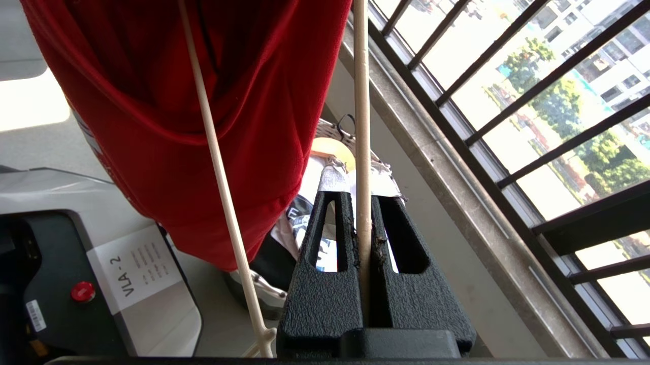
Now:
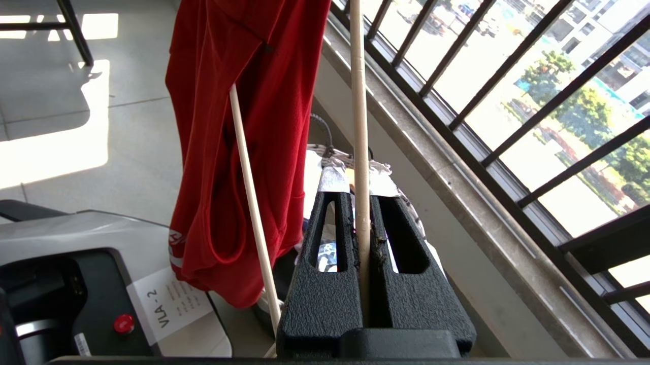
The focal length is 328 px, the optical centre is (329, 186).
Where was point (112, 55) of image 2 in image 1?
out of view
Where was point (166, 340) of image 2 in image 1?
[130, 309]
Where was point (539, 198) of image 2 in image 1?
[517, 181]
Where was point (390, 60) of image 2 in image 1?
[380, 28]
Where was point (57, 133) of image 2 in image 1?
[9, 82]
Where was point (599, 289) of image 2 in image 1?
[566, 270]
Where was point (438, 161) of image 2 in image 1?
[422, 137]
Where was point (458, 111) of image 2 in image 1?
[445, 88]
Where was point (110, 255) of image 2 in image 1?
[69, 218]
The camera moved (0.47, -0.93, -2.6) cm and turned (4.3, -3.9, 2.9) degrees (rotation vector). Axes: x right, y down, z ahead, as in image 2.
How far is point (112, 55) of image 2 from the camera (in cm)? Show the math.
Same point in image 1: out of view, so can't triangulate
Estimated depth ≈ 110.8 cm
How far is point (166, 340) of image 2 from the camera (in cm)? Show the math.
Same point in image 1: (130, 309)
Lens distortion: small
Without the rotation = (130, 309) rotated by (-4.3, 3.9, -2.9) degrees = (161, 342)
Parallax in x = 161 − 166 = -5 px, too small to triangulate
Estimated depth ≈ 48.8 cm
